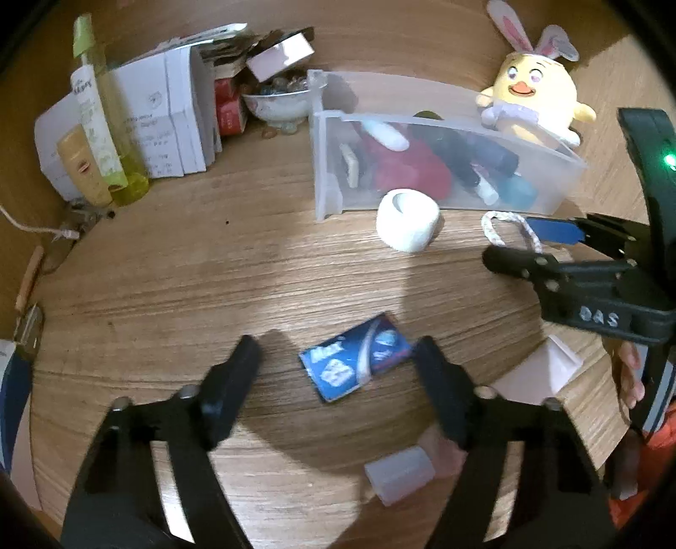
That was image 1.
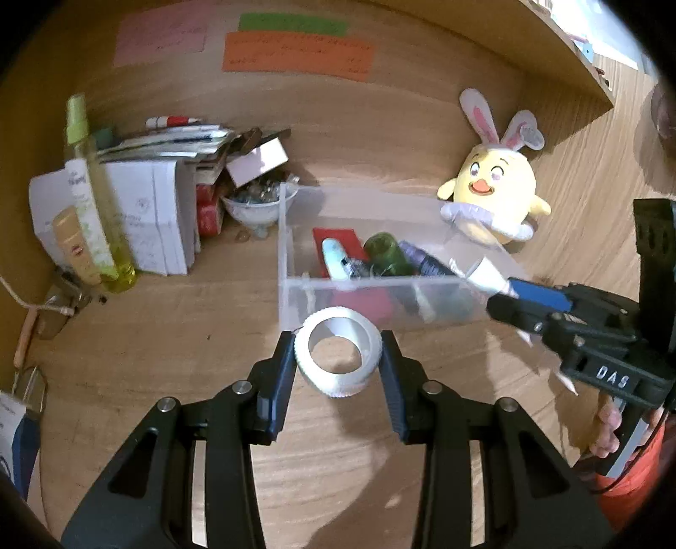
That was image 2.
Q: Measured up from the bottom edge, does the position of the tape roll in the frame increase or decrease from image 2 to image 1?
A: increase
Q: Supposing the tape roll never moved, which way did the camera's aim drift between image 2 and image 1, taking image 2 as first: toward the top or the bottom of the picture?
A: the bottom
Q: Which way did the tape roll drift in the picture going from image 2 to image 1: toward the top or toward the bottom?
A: toward the top
